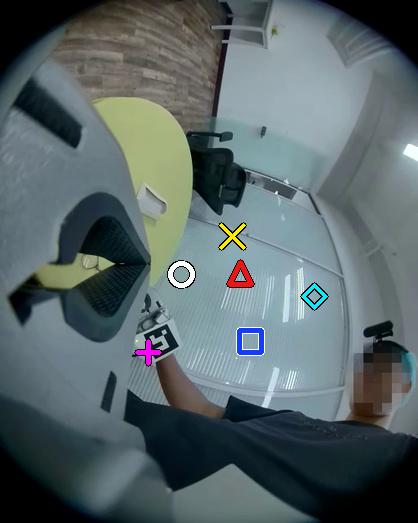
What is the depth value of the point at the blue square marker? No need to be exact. about 65 centimetres
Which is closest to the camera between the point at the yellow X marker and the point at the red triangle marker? the point at the red triangle marker
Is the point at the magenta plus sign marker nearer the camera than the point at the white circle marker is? yep
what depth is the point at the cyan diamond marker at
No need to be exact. about 84 centimetres
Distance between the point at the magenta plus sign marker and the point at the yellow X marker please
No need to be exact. about 100 centimetres
